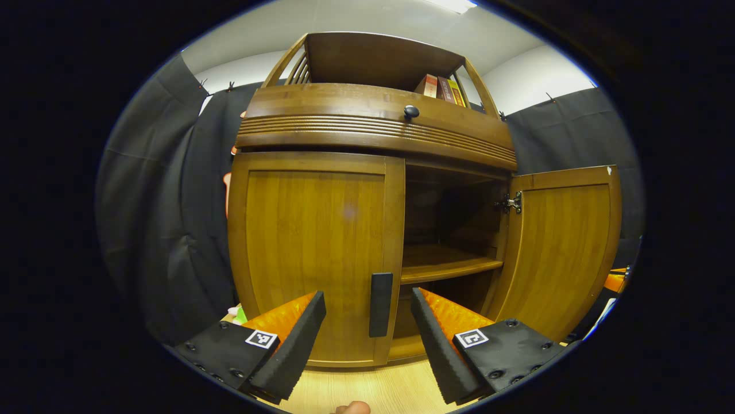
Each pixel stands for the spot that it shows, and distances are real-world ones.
Query: So how far is the point at [394, 168] from the point at [309, 339]?
Result: 264 mm
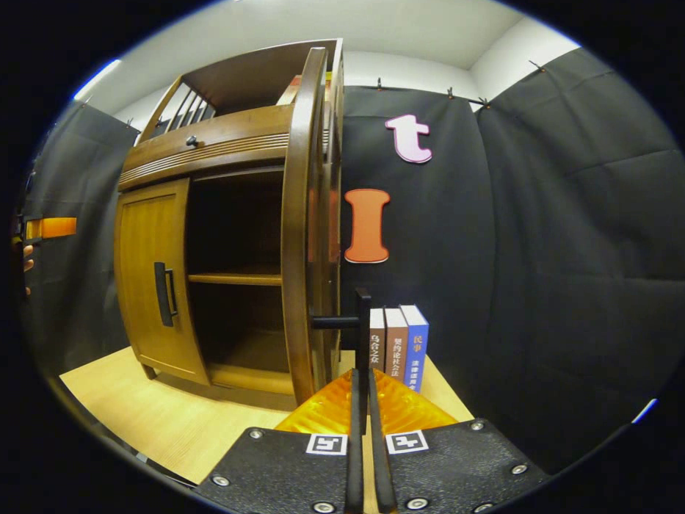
Query: So how far is the point at [509, 123] from the point at [189, 302]?
Result: 1330 mm
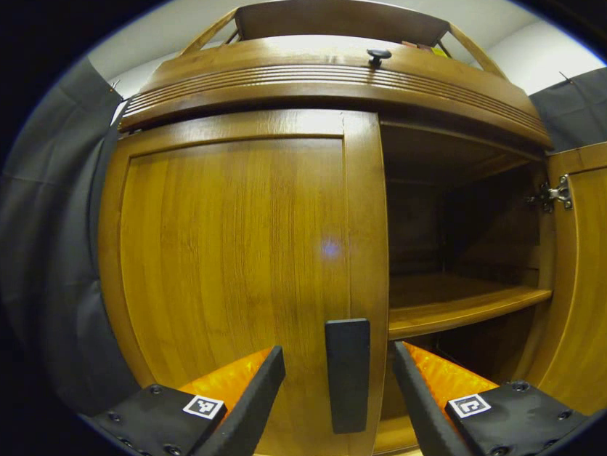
Query: So how far is the point at [415, 393] from the point at [219, 155]?
Result: 226 mm
